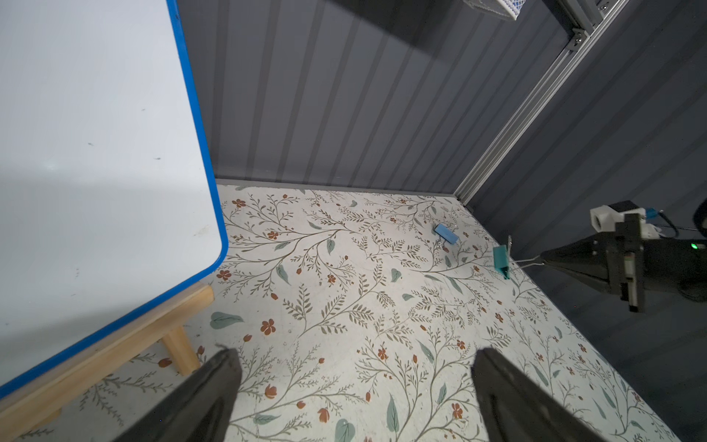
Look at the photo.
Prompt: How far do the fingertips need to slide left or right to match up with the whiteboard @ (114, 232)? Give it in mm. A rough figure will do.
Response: Estimate: 140 mm to the left.

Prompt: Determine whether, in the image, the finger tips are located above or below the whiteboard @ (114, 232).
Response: The finger tips appear below the whiteboard @ (114, 232) in the image.

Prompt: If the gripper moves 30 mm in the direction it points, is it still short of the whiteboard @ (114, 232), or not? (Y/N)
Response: Y

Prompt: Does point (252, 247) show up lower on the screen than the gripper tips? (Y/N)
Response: N.

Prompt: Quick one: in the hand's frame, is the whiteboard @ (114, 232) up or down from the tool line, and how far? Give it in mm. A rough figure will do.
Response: Target offset 16 mm up.

